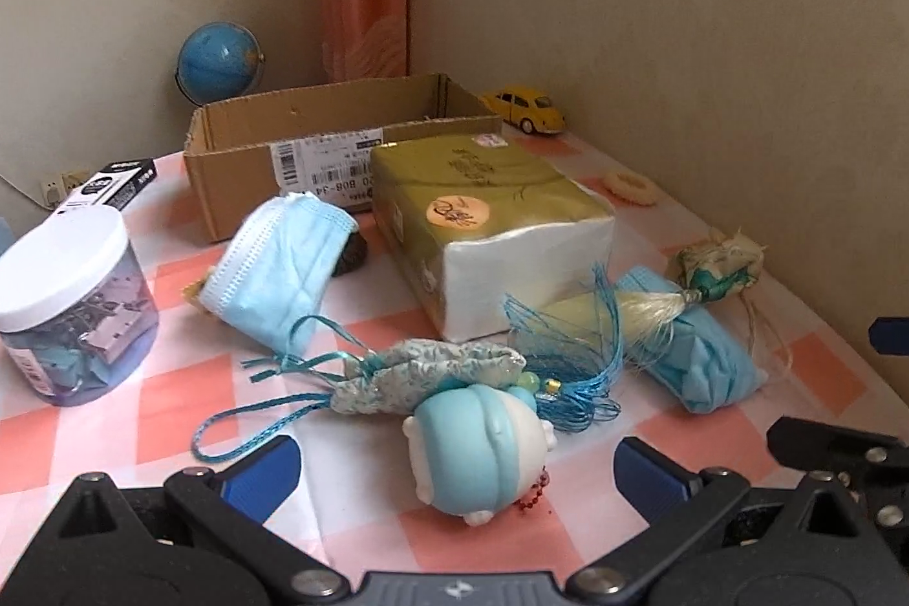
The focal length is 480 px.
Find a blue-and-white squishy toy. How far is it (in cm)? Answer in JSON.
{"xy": [480, 462], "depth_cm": 14.9}
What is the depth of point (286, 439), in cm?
13.3
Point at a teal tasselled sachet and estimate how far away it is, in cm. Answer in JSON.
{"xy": [425, 378], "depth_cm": 17.6}
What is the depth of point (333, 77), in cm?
89.0
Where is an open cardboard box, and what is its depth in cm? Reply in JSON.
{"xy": [335, 145], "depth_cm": 29.5}
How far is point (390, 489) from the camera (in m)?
0.180
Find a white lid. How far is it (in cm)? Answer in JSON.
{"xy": [54, 260], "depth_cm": 18.1}
